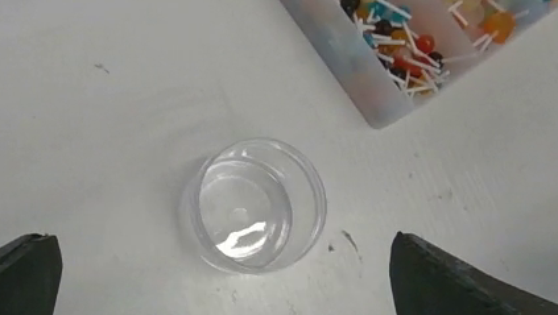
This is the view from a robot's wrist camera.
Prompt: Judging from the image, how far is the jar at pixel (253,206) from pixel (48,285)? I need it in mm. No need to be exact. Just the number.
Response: 272

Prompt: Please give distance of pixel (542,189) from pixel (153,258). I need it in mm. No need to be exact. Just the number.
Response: 310

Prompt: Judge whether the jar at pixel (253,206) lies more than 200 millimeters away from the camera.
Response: Yes

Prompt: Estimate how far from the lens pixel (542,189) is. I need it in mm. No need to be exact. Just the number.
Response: 472

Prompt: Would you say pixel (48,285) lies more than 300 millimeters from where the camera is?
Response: No

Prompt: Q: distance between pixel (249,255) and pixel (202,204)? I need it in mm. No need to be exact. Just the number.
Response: 48

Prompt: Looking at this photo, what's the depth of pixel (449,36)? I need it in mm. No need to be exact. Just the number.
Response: 425

